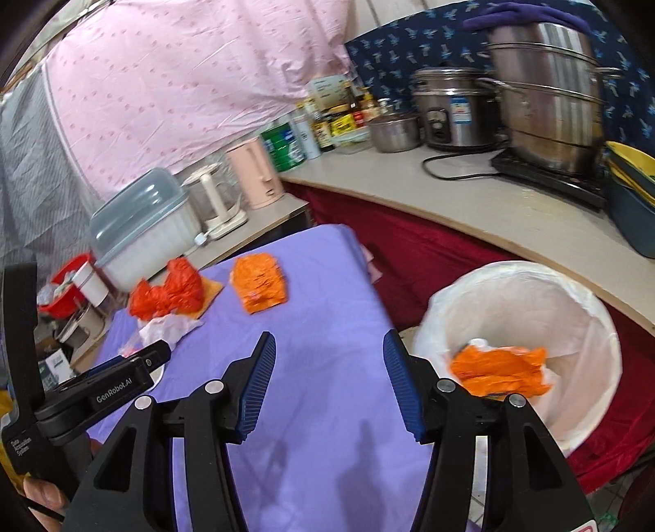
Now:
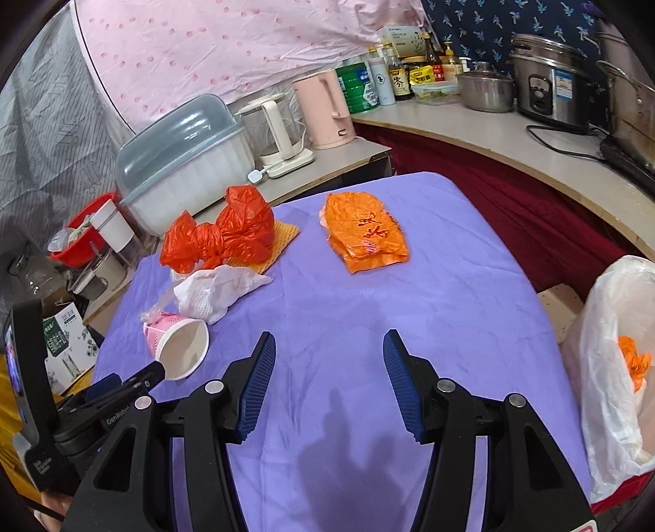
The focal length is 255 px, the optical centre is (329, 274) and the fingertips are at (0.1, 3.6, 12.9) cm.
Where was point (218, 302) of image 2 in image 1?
[168, 340]
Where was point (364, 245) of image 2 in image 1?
[249, 295]
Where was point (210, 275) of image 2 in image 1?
[161, 321]
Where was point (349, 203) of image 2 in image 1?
[252, 263]
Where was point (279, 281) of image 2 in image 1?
[207, 323]
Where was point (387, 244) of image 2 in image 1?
[267, 292]
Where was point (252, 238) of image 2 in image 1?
[187, 295]
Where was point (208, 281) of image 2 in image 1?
[160, 325]
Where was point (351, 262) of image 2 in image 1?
[247, 307]
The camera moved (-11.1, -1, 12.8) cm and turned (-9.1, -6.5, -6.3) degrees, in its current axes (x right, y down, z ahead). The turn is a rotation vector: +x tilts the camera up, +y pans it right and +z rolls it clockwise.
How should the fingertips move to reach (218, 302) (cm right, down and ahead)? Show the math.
In image 1: (168, 340)
Lens distortion: too large to triangulate
Depth ~ 28.2 cm
Right of the camera ~ -13.2 cm
Down from the camera ~ 3.4 cm
From the fingertips = (right, down, depth) - fingertips = (-13.2, 3.4, 28.2) - (0.1, 3.6, 12.9) = (-13.3, -0.2, 15.3) cm
Would closing now pinch that exact spot? no
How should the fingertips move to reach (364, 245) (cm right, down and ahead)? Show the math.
In image 1: (249, 295)
Lens distortion: small
With the camera's turn undone = (249, 295) rotated by (9.1, 6.5, 6.3) degrees = (280, 247)
Parallax in x = 280 - 364 = -84 px
Pixels from centre = 280 - 329 = -49 px
Depth = (focal length * move right - pixels from centre * move ahead) / parallax = (255 * (-11.1) - (-49) * 12.8) / (-84) = (-2830.5 - (-627.2)) / (-84) = -2203.3 / (-84) = 26.2 cm
Right of the camera = (x - centre x) * depth / focal length = (364 - 329) * 26.2 / 255 = 3.6 cm
Down from the camera = (y - centre y) * depth / focal length = (245 - 274) * 26.2 / 255 = -3.0 cm
From the fingertips = (right, down, depth) - fingertips = (3.6, -3.0, 26.2) - (0.1, 3.6, 12.9) = (3.5, -6.6, 13.3) cm
Would closing now pinch that exact spot? no
